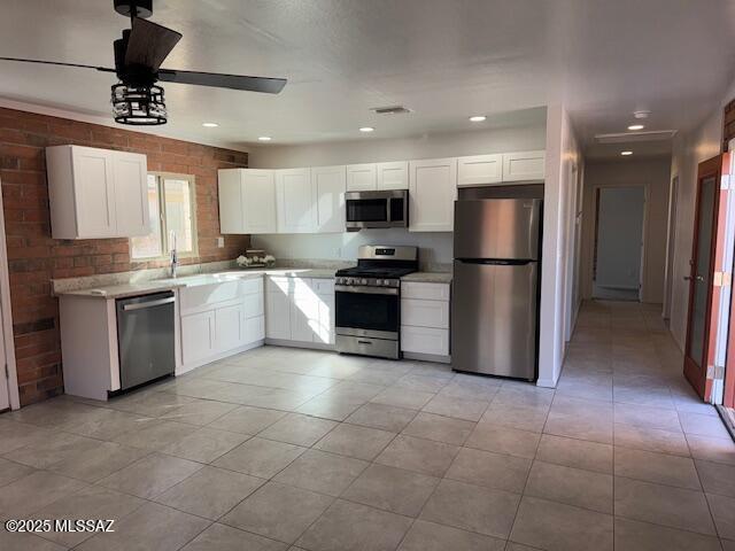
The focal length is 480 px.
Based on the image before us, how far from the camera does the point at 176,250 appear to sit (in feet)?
17.4

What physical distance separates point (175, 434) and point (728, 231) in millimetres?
4395

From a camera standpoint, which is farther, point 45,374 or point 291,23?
point 45,374

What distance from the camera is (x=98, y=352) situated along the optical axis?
158 inches

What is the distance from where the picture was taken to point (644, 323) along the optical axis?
691 centimetres

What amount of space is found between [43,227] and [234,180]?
2.31 meters

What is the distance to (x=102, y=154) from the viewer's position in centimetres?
416

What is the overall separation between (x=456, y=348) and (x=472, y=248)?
39.5 inches

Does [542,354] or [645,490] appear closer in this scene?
[645,490]

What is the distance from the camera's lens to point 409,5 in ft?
7.06

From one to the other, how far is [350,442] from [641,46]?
2996 mm

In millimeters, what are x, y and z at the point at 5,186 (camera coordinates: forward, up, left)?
(3756, 696, 2833)

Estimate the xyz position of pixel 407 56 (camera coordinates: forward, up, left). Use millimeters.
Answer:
(2846, 1296, -235)

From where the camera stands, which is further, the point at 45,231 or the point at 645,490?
the point at 45,231

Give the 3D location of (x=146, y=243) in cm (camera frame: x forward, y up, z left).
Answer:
(504, 33, 232)

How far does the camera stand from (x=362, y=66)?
9.89 ft

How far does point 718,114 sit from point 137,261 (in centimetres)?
559

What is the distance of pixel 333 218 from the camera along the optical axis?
5.74 metres

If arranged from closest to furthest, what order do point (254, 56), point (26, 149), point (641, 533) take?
point (641, 533) < point (254, 56) < point (26, 149)

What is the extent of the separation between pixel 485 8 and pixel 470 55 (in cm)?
63

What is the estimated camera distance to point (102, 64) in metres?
2.98

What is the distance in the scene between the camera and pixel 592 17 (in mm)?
2324

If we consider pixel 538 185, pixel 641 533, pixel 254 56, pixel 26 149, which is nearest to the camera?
pixel 641 533
